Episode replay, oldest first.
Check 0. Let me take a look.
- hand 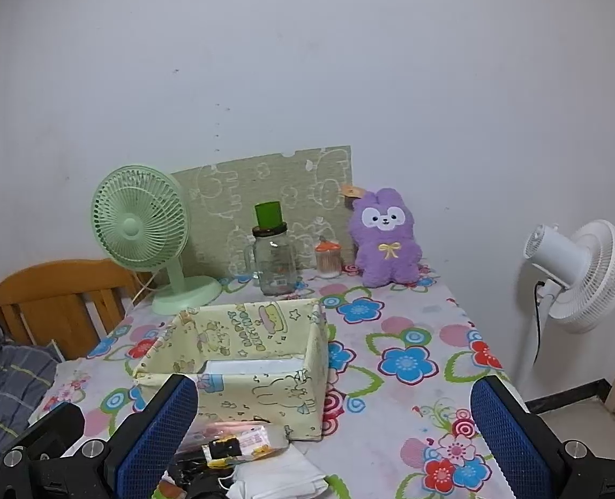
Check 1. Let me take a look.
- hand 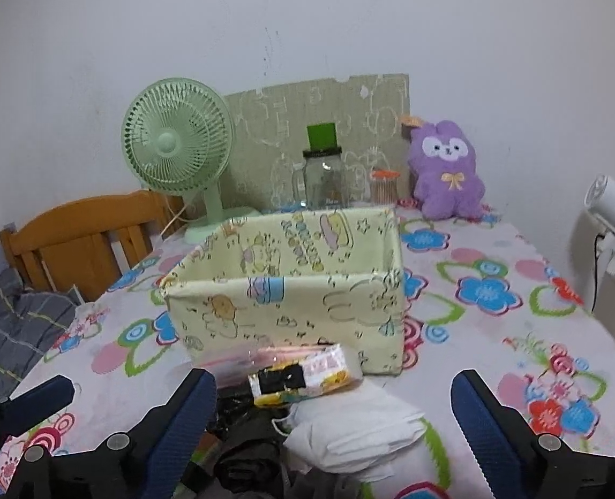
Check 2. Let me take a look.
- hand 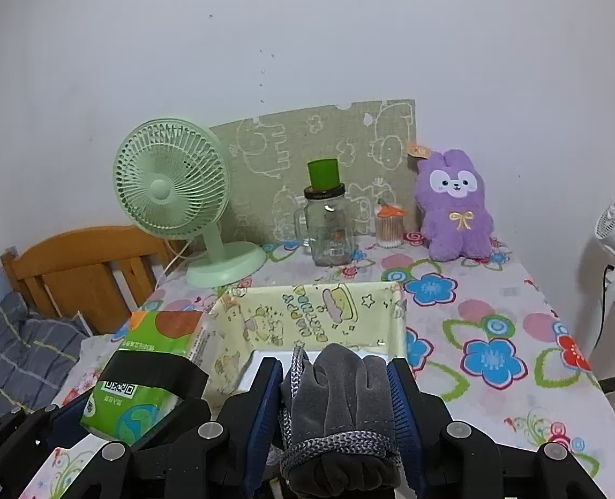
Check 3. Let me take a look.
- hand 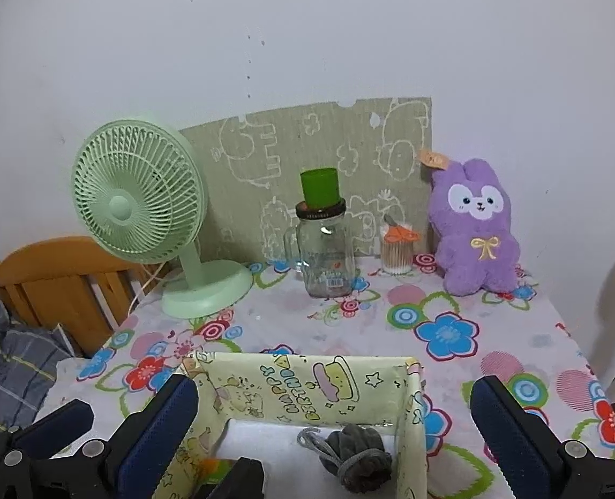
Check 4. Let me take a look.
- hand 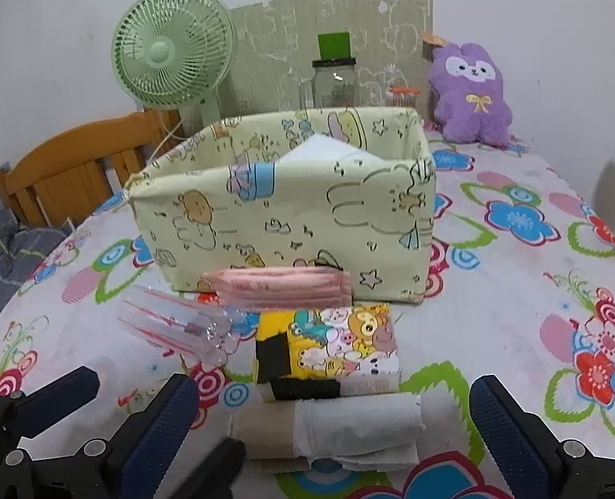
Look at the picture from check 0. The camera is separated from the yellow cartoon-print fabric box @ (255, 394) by 28.6 cm.
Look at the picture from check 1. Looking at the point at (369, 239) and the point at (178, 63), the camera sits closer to the point at (369, 239).
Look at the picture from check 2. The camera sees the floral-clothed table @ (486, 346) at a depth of 34.2 cm.
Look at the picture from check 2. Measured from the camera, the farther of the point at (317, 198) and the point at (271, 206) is the point at (271, 206).
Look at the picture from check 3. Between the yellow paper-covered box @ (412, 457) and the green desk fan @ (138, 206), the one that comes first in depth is the yellow paper-covered box.
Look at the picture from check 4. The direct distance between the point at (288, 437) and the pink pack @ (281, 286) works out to 8.9 cm.
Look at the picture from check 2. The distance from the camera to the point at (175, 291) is 61.8 cm.
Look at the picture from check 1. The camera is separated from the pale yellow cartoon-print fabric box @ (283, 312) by 24.2 cm.
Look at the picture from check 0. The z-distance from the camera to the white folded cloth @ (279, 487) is 20.8 cm.
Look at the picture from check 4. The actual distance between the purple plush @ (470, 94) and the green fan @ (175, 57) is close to 46.3 cm.
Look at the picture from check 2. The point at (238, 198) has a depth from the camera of 72.8 cm.
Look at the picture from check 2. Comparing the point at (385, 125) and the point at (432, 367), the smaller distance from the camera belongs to the point at (432, 367).
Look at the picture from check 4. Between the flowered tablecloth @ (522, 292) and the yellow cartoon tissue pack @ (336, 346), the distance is 14.7 cm.
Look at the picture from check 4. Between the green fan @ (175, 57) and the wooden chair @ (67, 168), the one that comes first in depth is the green fan.
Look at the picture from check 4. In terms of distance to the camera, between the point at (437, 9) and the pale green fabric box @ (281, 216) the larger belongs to the point at (437, 9).
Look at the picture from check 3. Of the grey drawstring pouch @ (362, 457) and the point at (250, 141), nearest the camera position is the grey drawstring pouch @ (362, 457).
